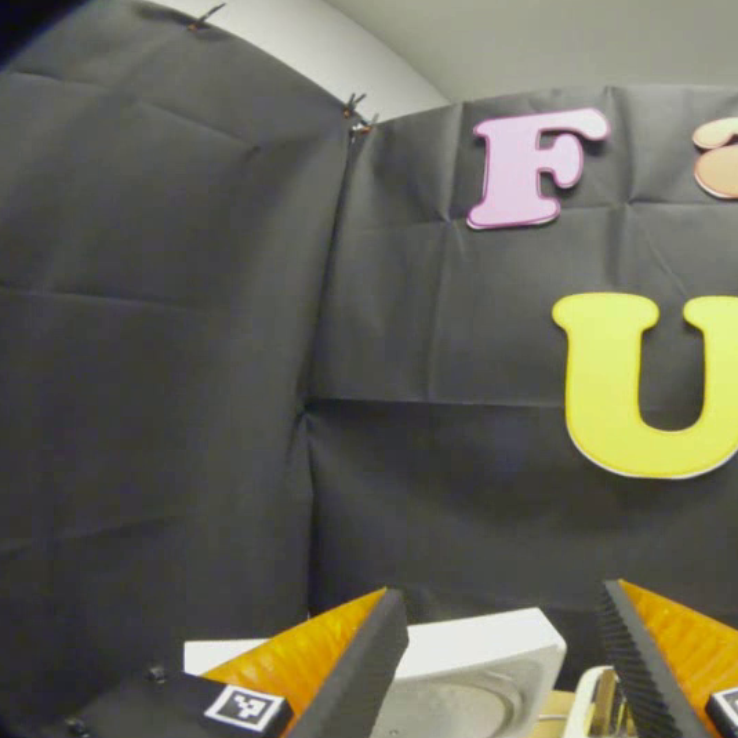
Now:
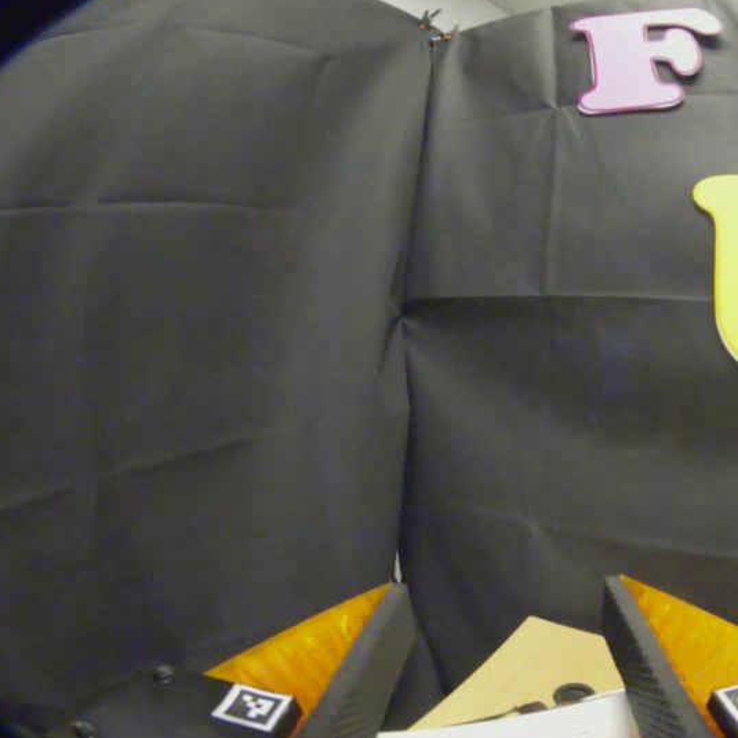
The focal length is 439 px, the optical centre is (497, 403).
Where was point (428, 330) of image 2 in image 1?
[328, 426]
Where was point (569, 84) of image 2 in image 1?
[462, 196]
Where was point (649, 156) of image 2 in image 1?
[520, 273]
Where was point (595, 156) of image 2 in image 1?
[475, 272]
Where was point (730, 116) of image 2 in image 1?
[596, 230]
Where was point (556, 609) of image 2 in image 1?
hidden
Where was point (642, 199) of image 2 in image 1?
[510, 315]
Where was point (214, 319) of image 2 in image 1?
[149, 409]
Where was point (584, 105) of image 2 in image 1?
[471, 220]
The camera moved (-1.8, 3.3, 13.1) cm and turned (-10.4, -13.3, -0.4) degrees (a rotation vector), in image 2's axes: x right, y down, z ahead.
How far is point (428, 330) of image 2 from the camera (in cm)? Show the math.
In image 1: (328, 426)
Lens distortion: too large to triangulate
Depth ≈ 77.6 cm
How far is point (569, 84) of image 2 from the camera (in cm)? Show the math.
In image 1: (462, 196)
Lens distortion: too large to triangulate
Depth ≈ 58.7 cm
